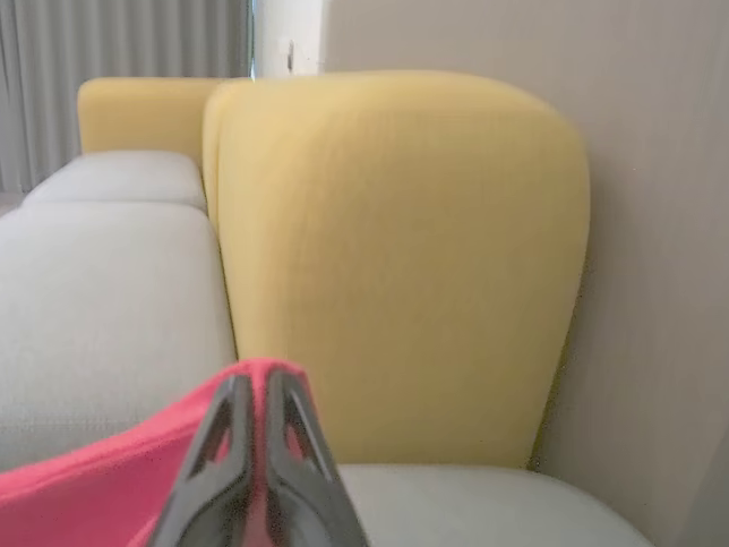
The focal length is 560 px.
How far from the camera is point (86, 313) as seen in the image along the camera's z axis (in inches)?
28.76

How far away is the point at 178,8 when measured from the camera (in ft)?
10.889

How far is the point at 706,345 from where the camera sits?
1.598 ft

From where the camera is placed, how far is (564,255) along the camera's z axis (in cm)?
55.9

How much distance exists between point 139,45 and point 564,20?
10.610 feet

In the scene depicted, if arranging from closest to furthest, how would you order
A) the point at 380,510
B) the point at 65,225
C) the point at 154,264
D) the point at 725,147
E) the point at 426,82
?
1. the point at 380,510
2. the point at 725,147
3. the point at 426,82
4. the point at 154,264
5. the point at 65,225

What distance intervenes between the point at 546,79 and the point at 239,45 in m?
3.152

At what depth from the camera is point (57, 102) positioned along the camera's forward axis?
127.51 inches

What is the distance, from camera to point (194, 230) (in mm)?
1299

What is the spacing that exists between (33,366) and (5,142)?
3.309m

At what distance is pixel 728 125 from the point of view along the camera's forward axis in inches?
19.08

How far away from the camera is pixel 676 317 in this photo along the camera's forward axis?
51.5 centimetres

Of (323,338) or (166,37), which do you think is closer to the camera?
(323,338)

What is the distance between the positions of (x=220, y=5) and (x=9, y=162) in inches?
62.82

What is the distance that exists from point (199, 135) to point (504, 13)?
2.107 meters

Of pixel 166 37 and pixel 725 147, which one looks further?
pixel 166 37

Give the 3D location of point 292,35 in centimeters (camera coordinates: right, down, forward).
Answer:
(-27.8, -88.5, 220.3)

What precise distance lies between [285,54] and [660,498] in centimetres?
220.2

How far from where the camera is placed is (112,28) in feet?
10.627

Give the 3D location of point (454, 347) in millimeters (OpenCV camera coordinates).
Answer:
(83, 71, 551)

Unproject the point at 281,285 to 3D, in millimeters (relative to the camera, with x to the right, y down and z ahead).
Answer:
(-78, 11, 527)

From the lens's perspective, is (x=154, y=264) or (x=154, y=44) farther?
(x=154, y=44)

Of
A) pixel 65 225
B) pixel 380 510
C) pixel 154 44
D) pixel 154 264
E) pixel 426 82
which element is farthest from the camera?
pixel 154 44
